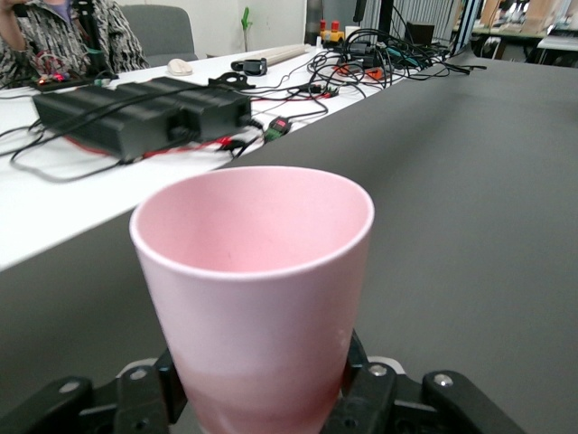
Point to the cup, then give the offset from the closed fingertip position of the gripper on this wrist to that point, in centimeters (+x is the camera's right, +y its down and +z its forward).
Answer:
(257, 298), offset (0.3, -4.6, -9.1)

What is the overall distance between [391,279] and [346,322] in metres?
0.224

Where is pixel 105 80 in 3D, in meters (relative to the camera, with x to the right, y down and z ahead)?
(-0.479, -0.361, 0.890)

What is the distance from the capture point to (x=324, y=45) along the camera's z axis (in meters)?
1.610

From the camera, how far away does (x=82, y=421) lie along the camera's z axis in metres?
0.101

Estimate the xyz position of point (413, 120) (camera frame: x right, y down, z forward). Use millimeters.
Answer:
(240, -198, 691)

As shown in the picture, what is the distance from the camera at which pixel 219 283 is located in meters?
0.071

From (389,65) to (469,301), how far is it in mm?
959

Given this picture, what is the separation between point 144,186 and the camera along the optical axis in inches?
17.78

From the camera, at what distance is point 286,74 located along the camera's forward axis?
3.450ft

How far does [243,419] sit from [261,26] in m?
2.906

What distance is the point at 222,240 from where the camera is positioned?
0.130 metres

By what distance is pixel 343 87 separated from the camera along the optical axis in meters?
0.940

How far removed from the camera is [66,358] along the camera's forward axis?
234mm

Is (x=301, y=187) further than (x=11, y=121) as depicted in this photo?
No

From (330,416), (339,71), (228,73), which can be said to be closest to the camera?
(330,416)

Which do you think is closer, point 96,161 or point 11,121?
point 96,161

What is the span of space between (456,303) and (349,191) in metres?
0.217
